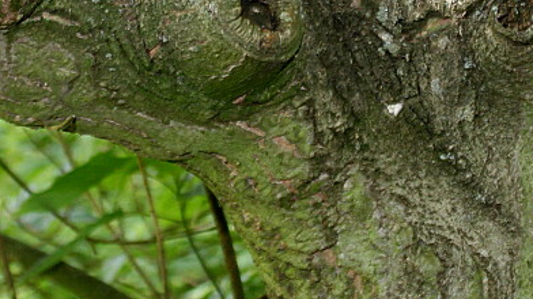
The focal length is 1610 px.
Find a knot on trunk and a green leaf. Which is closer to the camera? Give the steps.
Knot on trunk: pixel (227, 22), depth ≈ 90.1 cm
Green leaf: pixel (79, 181), depth ≈ 114.5 cm
Depths: 90.1 < 114.5
Answer: knot on trunk
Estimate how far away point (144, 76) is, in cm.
91.5
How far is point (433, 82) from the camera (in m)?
0.969
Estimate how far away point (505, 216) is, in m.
0.969
